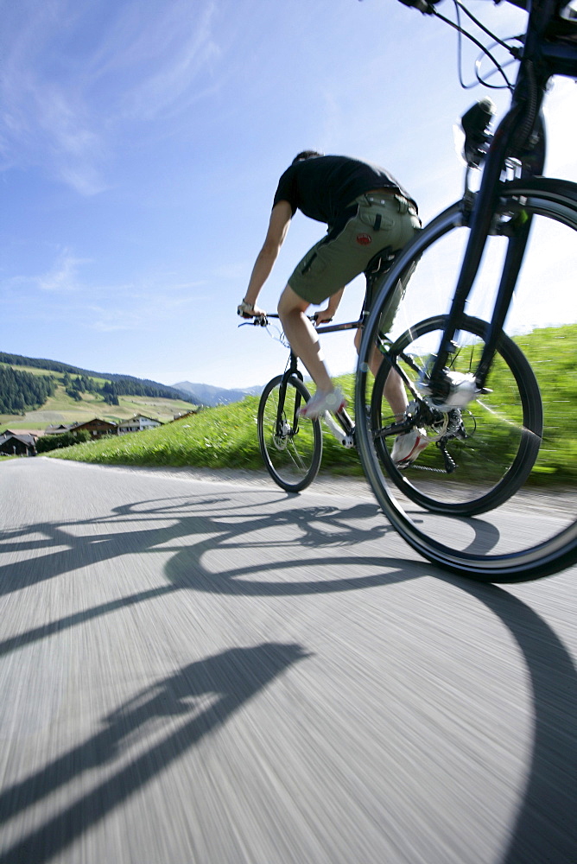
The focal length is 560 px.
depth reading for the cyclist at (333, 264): 2.5 metres
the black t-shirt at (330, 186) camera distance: 2.6 metres
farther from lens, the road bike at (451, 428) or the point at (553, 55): The road bike at (451, 428)
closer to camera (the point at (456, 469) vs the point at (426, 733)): The point at (426, 733)
